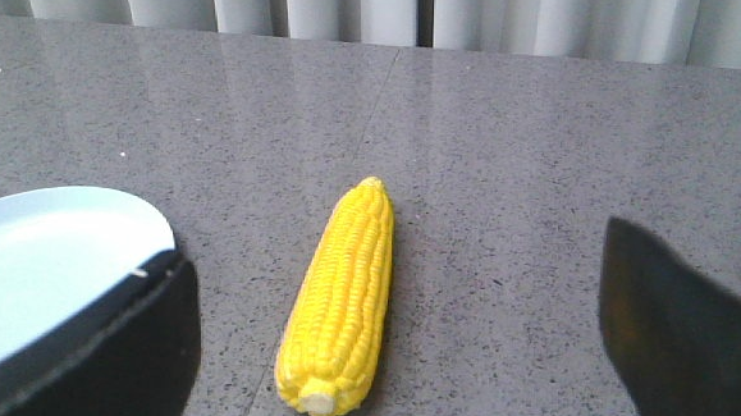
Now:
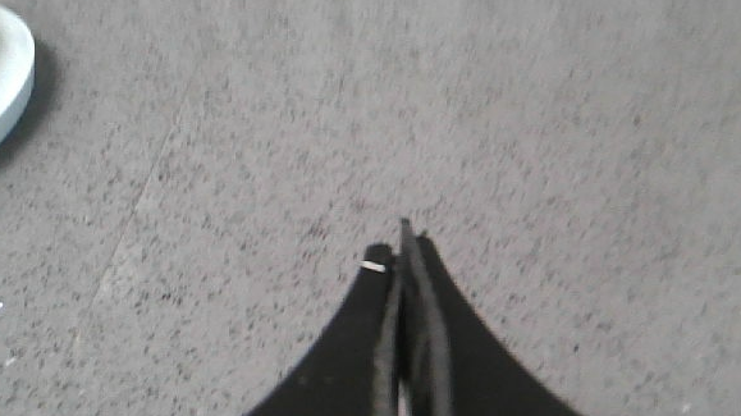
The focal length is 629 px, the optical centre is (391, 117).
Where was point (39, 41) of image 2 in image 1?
[173, 230]
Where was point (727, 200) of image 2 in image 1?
out of view
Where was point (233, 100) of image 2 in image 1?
hidden
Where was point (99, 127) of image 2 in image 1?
[219, 327]
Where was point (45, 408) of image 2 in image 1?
out of view
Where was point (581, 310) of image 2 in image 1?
out of view
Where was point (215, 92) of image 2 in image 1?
hidden
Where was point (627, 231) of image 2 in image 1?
out of view
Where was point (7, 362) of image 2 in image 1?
out of view
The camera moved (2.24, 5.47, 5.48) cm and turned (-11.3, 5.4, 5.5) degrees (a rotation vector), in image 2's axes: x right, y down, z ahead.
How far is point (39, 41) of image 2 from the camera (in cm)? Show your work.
In image 1: (173, 230)
Lens distortion: small
With the camera's turn undone = (173, 230) rotated by (11.3, -5.4, -5.5) degrees = (115, 130)
Disparity in y = 130 - 41 = 89 px
Pixels from centre = 130 - 117 = 13 px
Depth = (focal length × move down - pixels from centre × move ahead) / disparity = (629 × 5.47 - 13 × 5.48) / 89 = (3440.63 - 71.24) / 89 = 3369.39 / 89 = 37.9 cm
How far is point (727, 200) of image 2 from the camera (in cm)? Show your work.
In image 1: out of view, so can't triangulate
Depth ≈ 28.0 cm
